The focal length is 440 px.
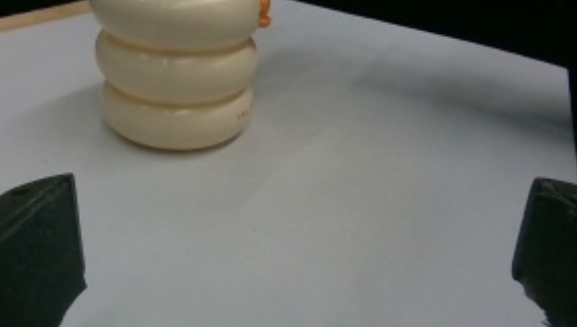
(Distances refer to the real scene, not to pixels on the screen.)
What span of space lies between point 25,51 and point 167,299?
0.31 meters

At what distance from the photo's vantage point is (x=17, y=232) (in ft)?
0.22

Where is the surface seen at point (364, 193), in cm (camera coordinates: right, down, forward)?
(4.5, 1.9, 27.1)

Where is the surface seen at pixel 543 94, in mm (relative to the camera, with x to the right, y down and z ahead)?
(256, -69, 464)

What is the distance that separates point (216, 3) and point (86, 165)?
12.0 cm

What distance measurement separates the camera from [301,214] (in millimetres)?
244

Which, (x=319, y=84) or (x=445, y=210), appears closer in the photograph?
(x=445, y=210)

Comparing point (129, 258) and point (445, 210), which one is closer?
point (129, 258)

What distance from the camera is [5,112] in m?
0.29

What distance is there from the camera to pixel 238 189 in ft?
0.83

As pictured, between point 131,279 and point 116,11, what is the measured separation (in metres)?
0.14

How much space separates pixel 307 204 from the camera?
25.3 cm

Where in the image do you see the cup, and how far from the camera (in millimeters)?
(175, 53), 239 millimeters

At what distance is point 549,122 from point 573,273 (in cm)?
37.9

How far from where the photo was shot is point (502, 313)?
207 millimetres

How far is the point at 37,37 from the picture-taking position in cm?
40.7

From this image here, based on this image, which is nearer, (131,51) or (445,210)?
(131,51)

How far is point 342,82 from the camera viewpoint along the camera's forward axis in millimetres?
417
